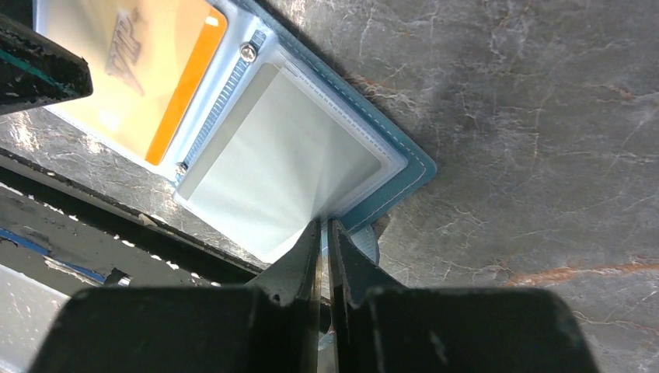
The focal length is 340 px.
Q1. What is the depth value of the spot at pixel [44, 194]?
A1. roughly 0.221 m

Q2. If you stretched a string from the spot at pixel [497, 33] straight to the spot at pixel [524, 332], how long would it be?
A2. roughly 0.092 m

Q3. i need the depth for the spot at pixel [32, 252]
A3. roughly 0.262 m

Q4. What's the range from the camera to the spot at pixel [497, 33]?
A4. roughly 0.095 m

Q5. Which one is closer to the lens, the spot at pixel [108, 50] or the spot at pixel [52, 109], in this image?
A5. the spot at pixel [108, 50]

